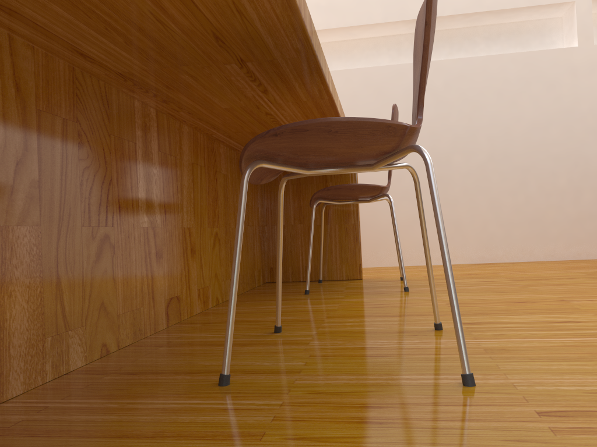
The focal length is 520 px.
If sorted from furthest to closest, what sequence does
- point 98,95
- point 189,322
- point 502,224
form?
1. point 502,224
2. point 189,322
3. point 98,95

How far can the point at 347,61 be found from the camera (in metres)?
3.36

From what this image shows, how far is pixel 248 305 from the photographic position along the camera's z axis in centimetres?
166

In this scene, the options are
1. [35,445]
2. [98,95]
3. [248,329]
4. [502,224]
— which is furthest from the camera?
[502,224]

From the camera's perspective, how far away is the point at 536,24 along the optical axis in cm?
317

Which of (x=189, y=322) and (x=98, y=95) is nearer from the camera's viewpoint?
(x=98, y=95)

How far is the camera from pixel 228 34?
2.78 ft

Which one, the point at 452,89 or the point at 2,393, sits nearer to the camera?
the point at 2,393

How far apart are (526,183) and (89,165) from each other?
260cm

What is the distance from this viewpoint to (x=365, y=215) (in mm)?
3110

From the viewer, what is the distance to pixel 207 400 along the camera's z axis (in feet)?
2.35

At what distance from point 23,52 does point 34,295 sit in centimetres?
39

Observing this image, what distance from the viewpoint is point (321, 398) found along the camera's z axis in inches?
27.5

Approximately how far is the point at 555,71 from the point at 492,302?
2.05m

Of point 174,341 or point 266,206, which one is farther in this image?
point 266,206

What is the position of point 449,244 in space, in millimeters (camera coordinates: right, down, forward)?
(883, 125, 3029)

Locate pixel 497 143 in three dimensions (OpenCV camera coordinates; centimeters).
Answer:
(115, -46, 299)

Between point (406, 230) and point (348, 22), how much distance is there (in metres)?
1.31

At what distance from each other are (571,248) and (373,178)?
1.18 m

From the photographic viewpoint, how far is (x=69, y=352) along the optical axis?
35.9 inches

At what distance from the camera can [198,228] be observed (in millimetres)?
1579

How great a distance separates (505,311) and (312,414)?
859 mm

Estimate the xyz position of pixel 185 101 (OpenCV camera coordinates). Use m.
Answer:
(-0.27, -0.30, 1.25)
